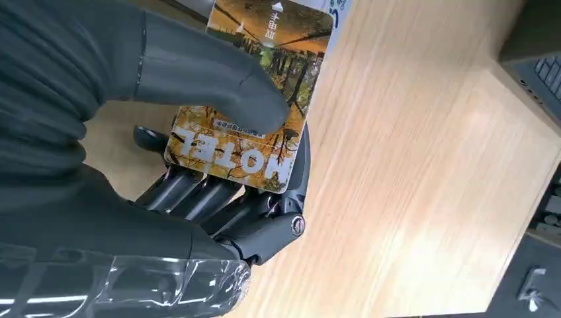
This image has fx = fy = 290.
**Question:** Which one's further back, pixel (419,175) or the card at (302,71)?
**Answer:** pixel (419,175)

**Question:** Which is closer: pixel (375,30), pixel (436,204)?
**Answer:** pixel (375,30)

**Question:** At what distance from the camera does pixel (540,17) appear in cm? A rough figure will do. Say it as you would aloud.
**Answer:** twenty-five centimetres

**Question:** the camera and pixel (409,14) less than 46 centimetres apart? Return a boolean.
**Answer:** true

